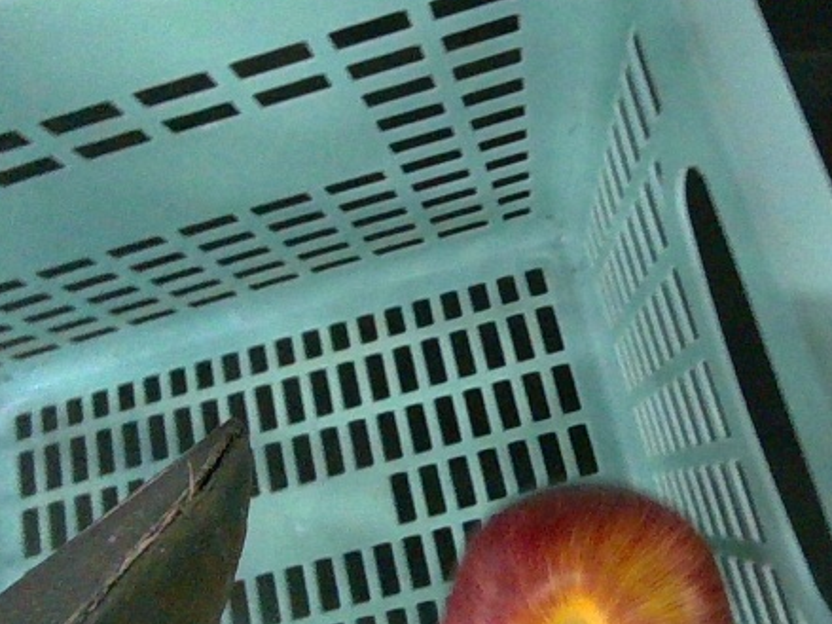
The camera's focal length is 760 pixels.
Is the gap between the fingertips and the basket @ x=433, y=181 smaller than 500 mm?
yep
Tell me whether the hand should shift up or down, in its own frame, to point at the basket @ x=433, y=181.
down
